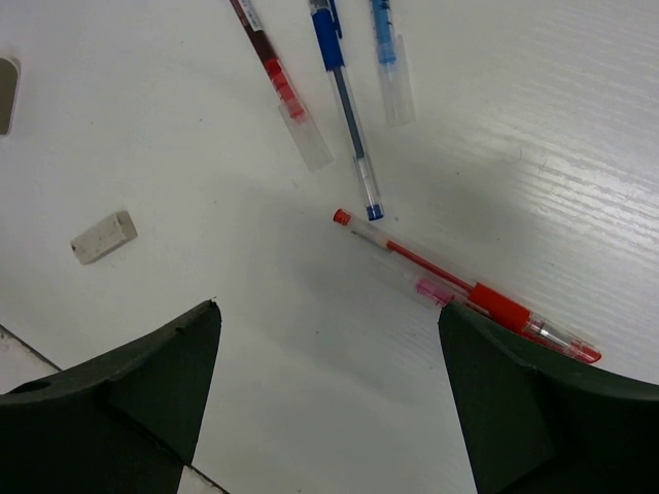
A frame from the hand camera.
Prompt: In this photo, which edge of the blue pen seen at (394, 79) faces toward the beige eraser: right or left?
Response: Left.

Prompt: From the viewpoint of someone looking back toward the camera, is the beige eraser right of the red pen seen at (307, 138)?
Response: Yes.

Prompt: If each object's y is its pixel distance from the top edge of the image, which is farther from zero, the beige eraser or the blue pen seen at (394, 79)?
Response: The beige eraser.

